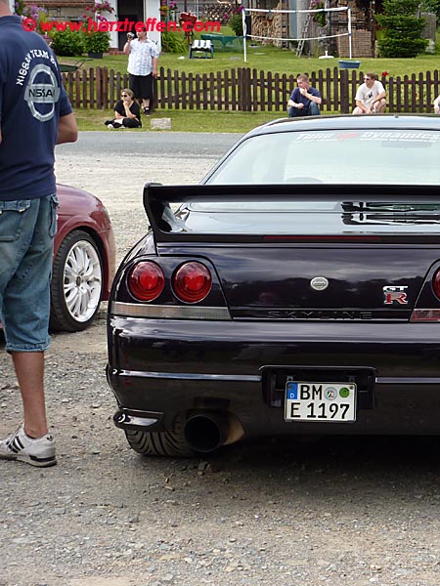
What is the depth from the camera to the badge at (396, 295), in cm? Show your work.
Edge pixels: (383, 295), (407, 295)
Actual size across the view ≈ 8.1 cm
Size in pixels = 407 − 383 = 24 px
Focal length ≈ 1630 px
Distance from the camera = focal length × actual size / size in pixels = 1630 × 8.1 / 24 = 550.1 cm
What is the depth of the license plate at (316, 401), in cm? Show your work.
Edge pixels: (285, 400), (356, 402)
Actual size across the view ≈ 24.1 cm
Size in pixels = √((356 − 285)² + (402 − 400)²) = 71 px
Distance from the camera = focal length × actual size / size in pixels = 1630 × 24.1 / 71 = 553.3 cm
